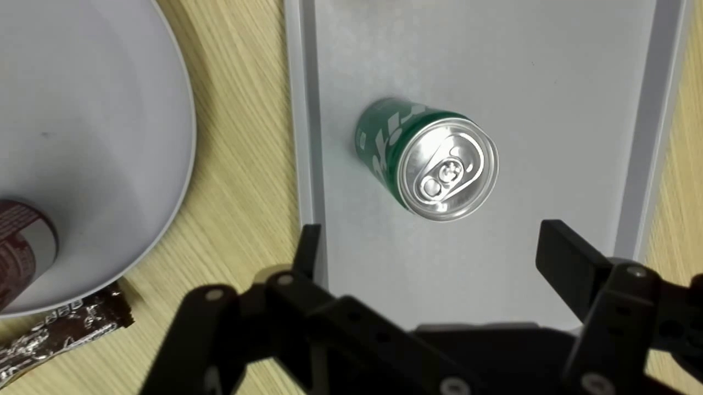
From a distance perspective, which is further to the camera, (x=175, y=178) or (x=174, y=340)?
(x=175, y=178)

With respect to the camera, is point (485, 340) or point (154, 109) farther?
point (154, 109)

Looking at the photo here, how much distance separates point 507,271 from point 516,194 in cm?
7.1

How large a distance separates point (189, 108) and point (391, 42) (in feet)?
0.472

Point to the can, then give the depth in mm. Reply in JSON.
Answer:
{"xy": [384, 137], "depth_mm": 222}

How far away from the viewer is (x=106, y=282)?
0.271m

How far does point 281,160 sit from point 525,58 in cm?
19.8

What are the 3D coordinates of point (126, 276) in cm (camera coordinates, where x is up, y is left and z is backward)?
(-5.7, 16.4, -29.0)

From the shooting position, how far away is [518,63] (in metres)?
0.303

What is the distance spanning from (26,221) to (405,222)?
0.829 ft

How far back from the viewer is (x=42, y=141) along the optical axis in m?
0.253

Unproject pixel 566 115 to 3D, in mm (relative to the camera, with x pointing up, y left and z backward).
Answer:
(66, -170, -323)

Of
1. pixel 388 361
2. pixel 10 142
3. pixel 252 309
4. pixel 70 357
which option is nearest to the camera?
pixel 388 361

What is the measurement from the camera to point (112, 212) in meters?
0.269

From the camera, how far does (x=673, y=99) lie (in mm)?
321

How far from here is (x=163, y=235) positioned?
0.945ft

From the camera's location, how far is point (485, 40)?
293mm

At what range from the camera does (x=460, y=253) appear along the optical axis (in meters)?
0.342
